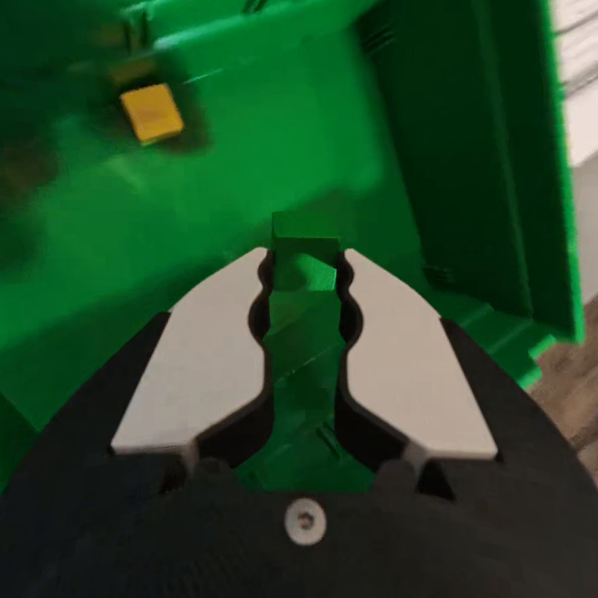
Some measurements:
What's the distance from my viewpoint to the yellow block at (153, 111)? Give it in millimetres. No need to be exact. 157mm.
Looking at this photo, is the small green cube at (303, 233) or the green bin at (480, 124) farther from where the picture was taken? The green bin.
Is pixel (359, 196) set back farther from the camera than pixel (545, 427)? Yes.
